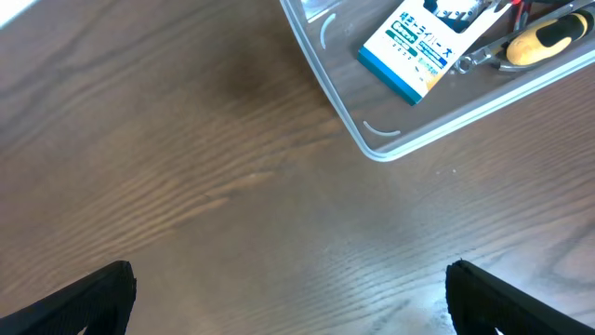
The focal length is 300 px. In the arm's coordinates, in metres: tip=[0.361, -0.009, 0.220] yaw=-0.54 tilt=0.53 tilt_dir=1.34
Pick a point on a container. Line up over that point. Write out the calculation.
Container: at (393, 127)
Spot straight below the gripper: (334, 209)
Offset right in the picture ~ 0.060 m
Offset up in the picture ~ 0.087 m
Picture right, in the arm's axes = (cos(yaw), sin(yaw)) = (cos(-0.54), sin(-0.54)) = (0.858, -0.514)
Picture up, in the arm's axes = (-sin(yaw), cos(yaw)) = (0.514, 0.858)
Move = offset right * picture right + offset up * picture up = 0.060 * (0.858, -0.514) + 0.087 * (0.514, 0.858) = (0.096, 0.044) m
New position = tip + move = (0.361, -0.009) + (0.096, 0.044) = (0.457, 0.035) m
Distance to move = sqrt(0.096**2 + 0.044**2) = 0.106 m
Lined up to begin with (within 0.02 m)? 0.106 >= 0.02, so no
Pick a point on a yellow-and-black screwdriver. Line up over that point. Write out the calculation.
Yellow-and-black screwdriver: at (542, 42)
Spot straight below the gripper: (334, 209)
Offset right in the picture ~ 0.177 m
Offset up in the picture ~ 0.150 m
Picture right, in the arm's axes = (cos(yaw), sin(yaw)) = (cos(-0.54), sin(-0.54)) = (0.858, -0.514)
Picture up, in the arm's axes = (-sin(yaw), cos(yaw)) = (0.514, 0.858)
Move = offset right * picture right + offset up * picture up = 0.177 * (0.858, -0.514) + 0.150 * (0.514, 0.858) = (0.229, 0.038) m
New position = tip + move = (0.361, -0.009) + (0.229, 0.038) = (0.590, 0.029) m
Distance to move = sqrt(0.229**2 + 0.038**2) = 0.232 m
Lined up to begin with (within 0.02 m)? 0.232 >= 0.02, so no
